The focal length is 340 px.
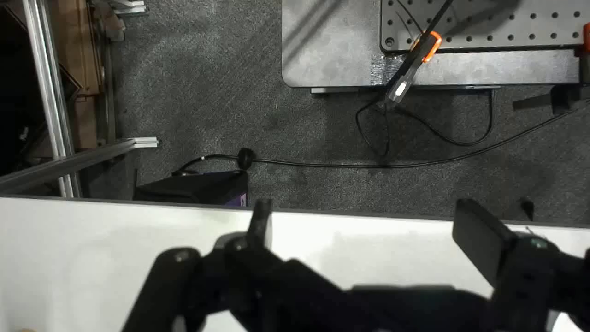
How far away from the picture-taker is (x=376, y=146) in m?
1.242

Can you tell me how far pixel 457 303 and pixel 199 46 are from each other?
1.384 m

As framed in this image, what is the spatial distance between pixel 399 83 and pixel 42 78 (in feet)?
3.260

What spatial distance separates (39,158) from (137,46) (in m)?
0.598

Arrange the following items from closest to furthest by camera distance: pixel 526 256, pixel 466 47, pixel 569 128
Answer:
pixel 526 256, pixel 466 47, pixel 569 128

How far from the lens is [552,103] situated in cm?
51.5

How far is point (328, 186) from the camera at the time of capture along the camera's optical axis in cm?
128.5

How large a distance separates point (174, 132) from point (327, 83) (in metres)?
1.023

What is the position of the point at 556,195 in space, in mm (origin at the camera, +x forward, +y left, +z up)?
(1173, -899, -99)

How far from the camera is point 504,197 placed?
3.931 feet

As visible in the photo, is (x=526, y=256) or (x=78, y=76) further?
(x=78, y=76)

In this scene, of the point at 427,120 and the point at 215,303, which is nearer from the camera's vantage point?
the point at 215,303

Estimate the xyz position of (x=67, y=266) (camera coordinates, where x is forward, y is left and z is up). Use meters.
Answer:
(0.587, 0.398, -0.173)

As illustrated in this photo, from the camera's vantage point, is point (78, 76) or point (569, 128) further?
point (78, 76)

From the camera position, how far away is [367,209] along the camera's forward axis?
4.176 feet

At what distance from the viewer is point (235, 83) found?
130.0cm

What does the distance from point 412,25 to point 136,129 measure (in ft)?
4.045

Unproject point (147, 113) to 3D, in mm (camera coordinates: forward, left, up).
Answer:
(1372, 603, 216)

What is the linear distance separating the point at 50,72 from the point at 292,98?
0.749 metres

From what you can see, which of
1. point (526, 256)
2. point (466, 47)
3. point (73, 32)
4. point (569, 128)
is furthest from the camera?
point (73, 32)

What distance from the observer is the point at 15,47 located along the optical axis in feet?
3.762

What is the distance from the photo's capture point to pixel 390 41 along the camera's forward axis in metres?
0.472

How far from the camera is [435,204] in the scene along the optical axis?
1.234m
